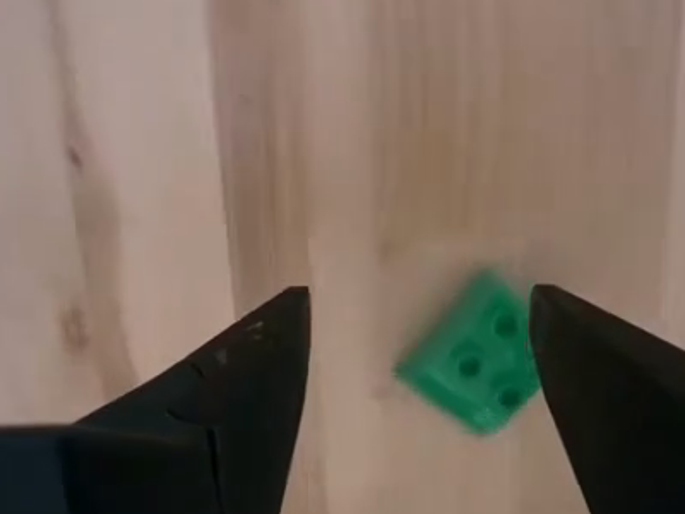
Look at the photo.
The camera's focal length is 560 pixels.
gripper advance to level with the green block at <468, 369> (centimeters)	4.9
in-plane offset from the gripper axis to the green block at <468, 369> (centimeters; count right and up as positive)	(2.1, -4.5)
